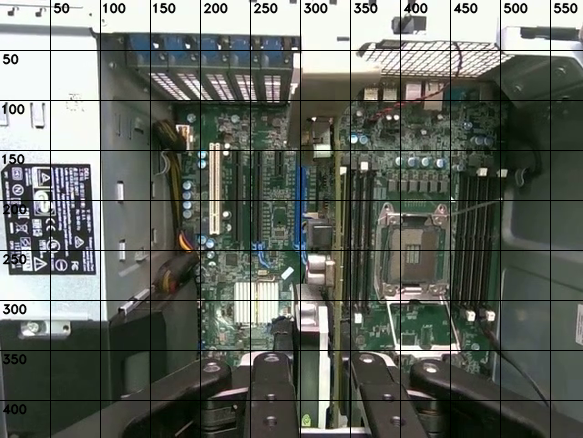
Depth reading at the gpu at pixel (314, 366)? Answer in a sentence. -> That's 5.0 inches.
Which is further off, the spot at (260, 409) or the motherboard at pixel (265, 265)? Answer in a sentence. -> The motherboard at pixel (265, 265) sits farther back.
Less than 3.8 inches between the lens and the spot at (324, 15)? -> no
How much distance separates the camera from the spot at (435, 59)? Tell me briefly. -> Around 10.6 inches.
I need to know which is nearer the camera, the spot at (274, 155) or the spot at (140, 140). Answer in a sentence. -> The spot at (140, 140) is the nearer one.
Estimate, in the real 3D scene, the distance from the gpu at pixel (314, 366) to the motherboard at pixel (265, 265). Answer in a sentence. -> They're about 9.1 inches apart.
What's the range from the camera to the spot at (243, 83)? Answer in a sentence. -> It's about 10.7 inches away.
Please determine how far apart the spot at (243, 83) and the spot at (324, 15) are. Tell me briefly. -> Just about 3.8 inches.
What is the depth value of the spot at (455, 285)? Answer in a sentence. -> It's about 14.4 inches away.
